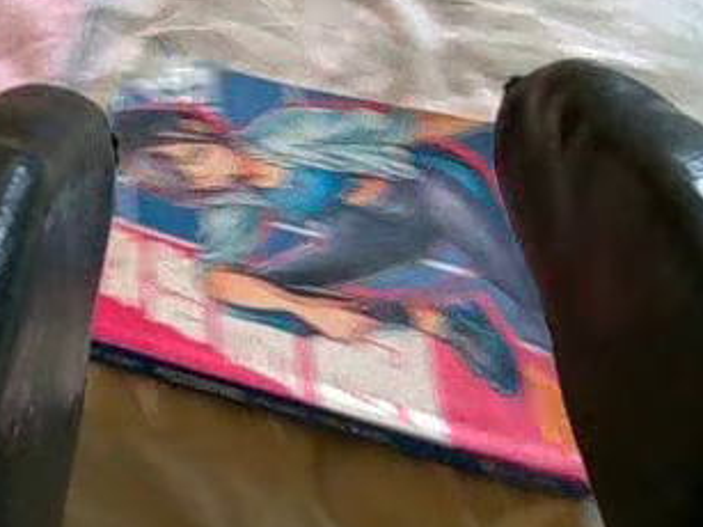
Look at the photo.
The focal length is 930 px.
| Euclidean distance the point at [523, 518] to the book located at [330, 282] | 10 cm |
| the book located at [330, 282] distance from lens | 31 cm |
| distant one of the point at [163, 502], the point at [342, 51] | The point at [342, 51] |
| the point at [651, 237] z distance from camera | 7 cm |
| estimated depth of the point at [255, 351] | 29 cm |
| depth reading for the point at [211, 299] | 30 cm |
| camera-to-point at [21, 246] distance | 6 cm |
